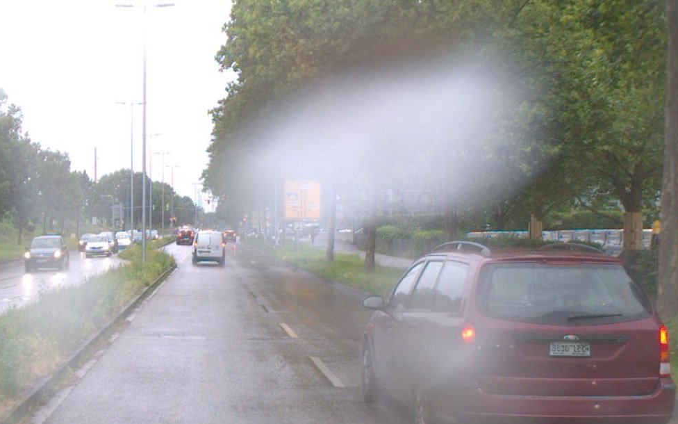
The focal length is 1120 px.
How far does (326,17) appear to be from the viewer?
2829cm

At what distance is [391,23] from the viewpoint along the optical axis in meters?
27.4

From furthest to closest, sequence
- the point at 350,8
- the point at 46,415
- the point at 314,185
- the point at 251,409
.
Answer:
1. the point at 314,185
2. the point at 350,8
3. the point at 251,409
4. the point at 46,415

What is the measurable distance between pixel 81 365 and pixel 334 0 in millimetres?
16305

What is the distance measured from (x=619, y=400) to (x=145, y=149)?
38337mm

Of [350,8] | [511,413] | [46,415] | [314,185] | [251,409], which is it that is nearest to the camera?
[511,413]

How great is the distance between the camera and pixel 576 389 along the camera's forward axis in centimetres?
718

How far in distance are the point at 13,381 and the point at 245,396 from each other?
2460 mm

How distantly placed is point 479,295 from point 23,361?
4.33m

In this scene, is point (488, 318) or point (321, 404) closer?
point (488, 318)

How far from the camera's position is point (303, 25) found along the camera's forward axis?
1133 inches

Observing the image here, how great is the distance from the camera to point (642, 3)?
19634 millimetres

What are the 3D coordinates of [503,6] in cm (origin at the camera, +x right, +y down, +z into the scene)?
(402, -481, 2822)

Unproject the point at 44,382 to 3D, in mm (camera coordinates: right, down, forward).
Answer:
(-2757, 1527, 10303)

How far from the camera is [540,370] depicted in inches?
283

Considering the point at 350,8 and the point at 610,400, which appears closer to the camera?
the point at 610,400

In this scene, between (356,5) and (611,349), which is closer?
(611,349)

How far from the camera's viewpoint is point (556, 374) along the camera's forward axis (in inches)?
284

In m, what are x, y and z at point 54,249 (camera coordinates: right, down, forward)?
(-13.63, 1.69, 52.80)

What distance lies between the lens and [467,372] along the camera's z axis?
7.31m

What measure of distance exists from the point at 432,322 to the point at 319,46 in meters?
20.6

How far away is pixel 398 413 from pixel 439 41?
19045 millimetres

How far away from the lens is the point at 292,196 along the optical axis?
3109 inches
